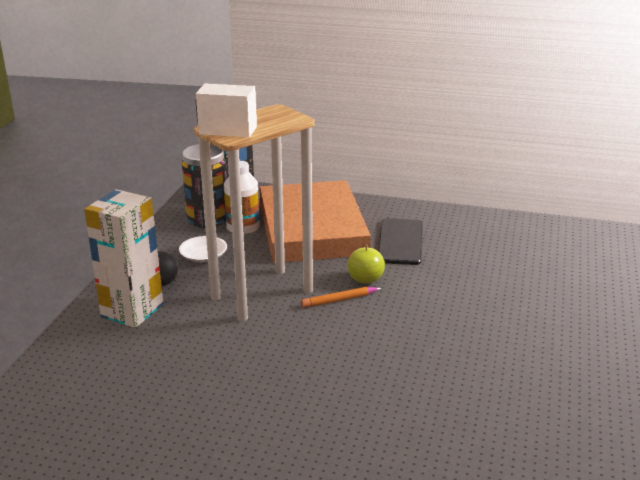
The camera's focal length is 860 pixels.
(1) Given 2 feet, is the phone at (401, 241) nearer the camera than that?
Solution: Nope.
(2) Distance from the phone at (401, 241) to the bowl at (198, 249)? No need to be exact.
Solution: 1 foot.
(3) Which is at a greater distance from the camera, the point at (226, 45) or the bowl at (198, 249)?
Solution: The point at (226, 45).
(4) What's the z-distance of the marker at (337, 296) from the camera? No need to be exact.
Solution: 4 feet.
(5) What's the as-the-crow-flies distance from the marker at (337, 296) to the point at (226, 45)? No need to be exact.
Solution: 10 feet.
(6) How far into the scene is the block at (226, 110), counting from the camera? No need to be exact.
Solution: 4 feet.
